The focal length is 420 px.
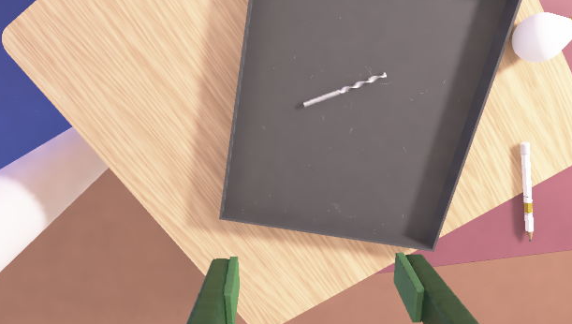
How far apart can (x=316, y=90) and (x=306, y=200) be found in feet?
0.346

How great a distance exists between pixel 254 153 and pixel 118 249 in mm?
929

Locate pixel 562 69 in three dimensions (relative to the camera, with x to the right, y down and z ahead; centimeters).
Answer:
(23.4, -7.8, 37.2)

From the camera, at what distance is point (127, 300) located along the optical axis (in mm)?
1223

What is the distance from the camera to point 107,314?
1.239m

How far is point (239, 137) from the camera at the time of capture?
38.2 centimetres

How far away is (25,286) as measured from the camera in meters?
1.200

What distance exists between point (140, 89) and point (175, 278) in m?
0.943

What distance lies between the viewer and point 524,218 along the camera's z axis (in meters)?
0.422

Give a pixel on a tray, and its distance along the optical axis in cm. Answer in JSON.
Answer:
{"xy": [371, 131], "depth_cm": 38.4}

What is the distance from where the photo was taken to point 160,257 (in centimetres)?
117.7

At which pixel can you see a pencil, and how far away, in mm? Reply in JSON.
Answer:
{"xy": [527, 188], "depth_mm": 402}

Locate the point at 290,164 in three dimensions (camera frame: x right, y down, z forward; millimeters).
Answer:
(4, 2, 392)

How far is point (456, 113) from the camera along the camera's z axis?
38.0 cm

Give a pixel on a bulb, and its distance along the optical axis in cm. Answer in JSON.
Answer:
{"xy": [550, 34], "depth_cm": 32.6}

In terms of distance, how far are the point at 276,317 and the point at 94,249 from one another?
0.887 meters

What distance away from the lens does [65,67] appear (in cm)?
36.0
